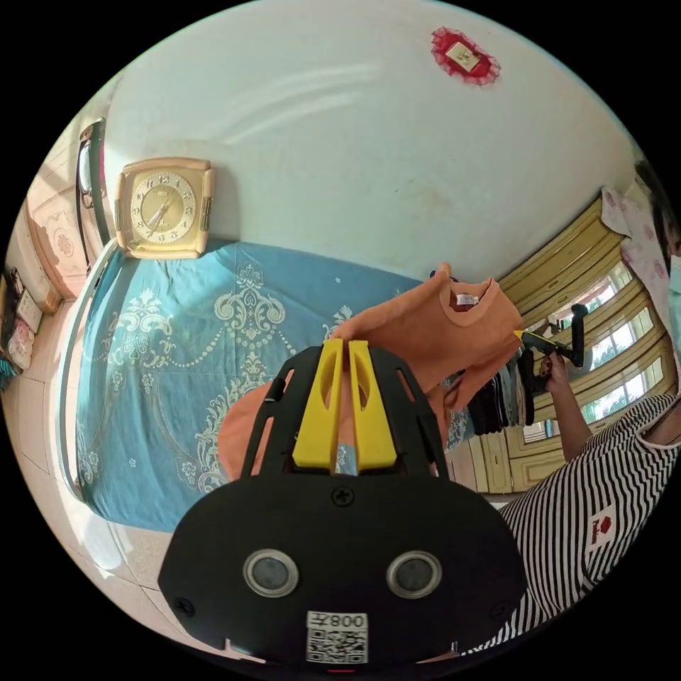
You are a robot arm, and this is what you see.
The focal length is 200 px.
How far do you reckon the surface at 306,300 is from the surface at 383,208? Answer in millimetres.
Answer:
Estimated: 587mm.
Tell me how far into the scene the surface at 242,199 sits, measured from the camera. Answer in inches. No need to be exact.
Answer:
The camera is 25in from the surface at 242,199.
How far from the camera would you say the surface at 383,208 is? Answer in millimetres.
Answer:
The surface at 383,208 sits about 825mm away.
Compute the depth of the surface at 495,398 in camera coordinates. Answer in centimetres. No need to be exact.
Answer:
I'd say 97cm.
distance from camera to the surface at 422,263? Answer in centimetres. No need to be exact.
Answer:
Somewhere near 125cm.
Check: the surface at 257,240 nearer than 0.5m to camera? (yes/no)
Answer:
No
